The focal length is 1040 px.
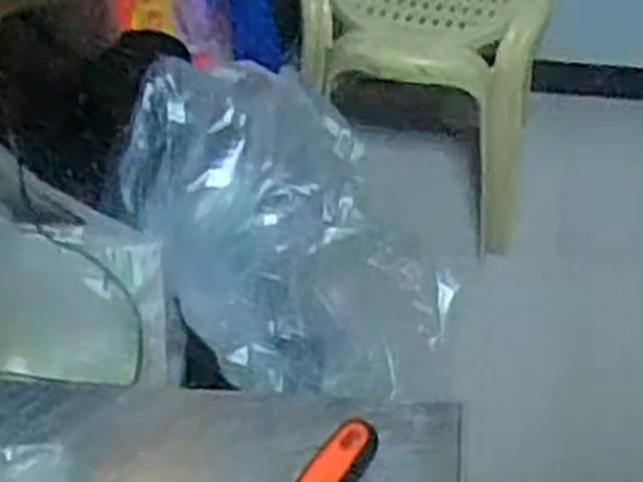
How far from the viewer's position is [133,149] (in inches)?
32.12

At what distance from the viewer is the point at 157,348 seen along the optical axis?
2.578 ft

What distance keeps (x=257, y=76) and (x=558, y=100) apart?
0.826 m

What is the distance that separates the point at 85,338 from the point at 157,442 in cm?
14.2

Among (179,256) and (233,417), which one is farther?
(179,256)

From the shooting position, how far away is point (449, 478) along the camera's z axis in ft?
2.042

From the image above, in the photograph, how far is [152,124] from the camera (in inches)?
32.01

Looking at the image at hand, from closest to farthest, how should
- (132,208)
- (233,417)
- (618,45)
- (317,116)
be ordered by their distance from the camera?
1. (233,417)
2. (132,208)
3. (317,116)
4. (618,45)

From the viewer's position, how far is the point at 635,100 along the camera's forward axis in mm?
1580

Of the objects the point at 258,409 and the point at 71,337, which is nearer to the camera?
the point at 258,409

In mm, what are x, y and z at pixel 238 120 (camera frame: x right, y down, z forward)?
(-63, -94, 824)

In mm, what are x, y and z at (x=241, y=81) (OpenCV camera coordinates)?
(-62, -127, 841)

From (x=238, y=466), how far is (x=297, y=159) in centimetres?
34.3

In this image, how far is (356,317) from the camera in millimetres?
873

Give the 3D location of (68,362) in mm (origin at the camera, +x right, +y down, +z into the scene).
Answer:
(-170, 83, 734)

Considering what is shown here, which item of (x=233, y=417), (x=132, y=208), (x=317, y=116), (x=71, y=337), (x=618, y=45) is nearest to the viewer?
(x=233, y=417)

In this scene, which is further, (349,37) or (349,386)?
(349,37)

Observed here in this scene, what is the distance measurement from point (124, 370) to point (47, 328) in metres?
0.065

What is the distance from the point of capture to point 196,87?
32.09 inches

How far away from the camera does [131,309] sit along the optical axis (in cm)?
77.0

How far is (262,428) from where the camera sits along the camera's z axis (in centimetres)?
63.1

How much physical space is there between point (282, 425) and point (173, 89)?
0.993 feet

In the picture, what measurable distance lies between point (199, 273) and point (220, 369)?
8.0 cm
